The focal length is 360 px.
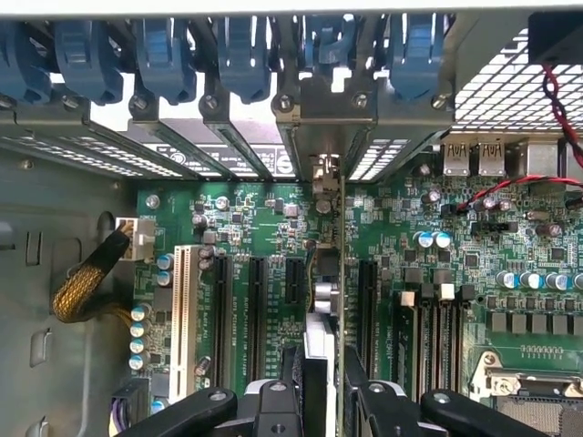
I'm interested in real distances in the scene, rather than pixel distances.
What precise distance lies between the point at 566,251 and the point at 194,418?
0.684 ft

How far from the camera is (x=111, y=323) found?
7.92 inches

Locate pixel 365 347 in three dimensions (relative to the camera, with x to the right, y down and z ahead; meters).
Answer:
(0.042, 0.070, 0.199)

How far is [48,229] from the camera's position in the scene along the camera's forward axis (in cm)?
15.5

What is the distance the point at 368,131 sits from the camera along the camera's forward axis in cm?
10.3

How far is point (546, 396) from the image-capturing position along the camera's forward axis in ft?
0.630

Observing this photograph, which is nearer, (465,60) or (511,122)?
(465,60)

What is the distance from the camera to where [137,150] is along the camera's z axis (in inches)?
5.50

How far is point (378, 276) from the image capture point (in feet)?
0.666

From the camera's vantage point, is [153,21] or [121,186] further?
[121,186]

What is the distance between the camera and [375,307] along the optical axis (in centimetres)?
19.7

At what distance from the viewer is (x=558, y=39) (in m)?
0.068

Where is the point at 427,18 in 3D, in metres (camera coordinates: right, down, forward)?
(0.030, -0.045, 0.079)

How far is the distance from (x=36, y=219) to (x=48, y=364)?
65 millimetres

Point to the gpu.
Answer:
(339, 274)

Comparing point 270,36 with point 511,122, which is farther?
point 511,122

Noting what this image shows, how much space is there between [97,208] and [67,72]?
115 mm

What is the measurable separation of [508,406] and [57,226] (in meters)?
0.247
